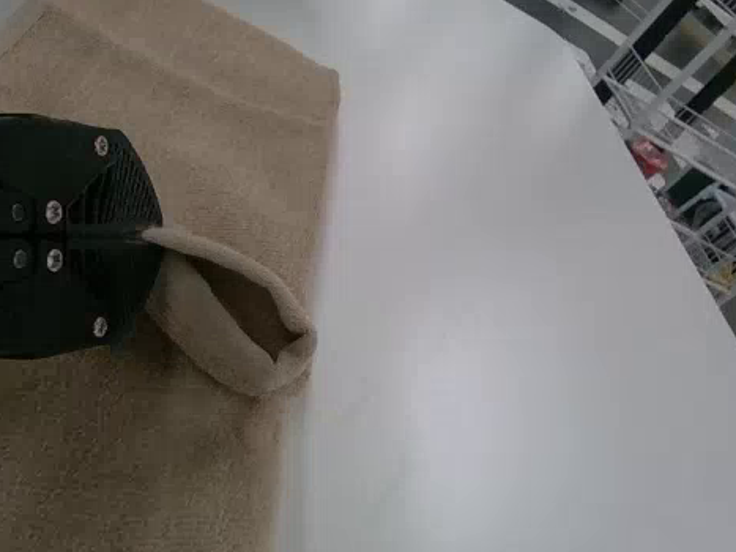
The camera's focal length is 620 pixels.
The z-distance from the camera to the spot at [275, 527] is 22 centimetres.
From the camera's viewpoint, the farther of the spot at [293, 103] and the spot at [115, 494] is the spot at [293, 103].
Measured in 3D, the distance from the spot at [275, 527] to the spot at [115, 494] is 6 centimetres.
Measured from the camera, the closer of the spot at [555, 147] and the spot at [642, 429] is the spot at [642, 429].
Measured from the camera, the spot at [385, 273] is 35 centimetres away.
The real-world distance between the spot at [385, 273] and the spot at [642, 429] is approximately 18 centimetres.
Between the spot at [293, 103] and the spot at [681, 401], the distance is 32 centimetres.
